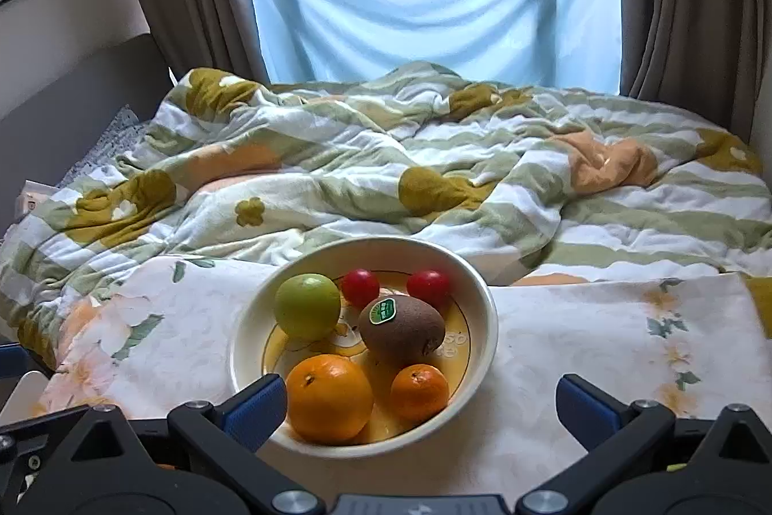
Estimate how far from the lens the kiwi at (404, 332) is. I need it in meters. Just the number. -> 0.274
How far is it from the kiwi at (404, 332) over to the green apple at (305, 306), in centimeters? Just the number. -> 7.8
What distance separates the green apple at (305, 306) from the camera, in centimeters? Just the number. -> 30.0
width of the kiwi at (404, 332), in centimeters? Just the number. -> 5.9
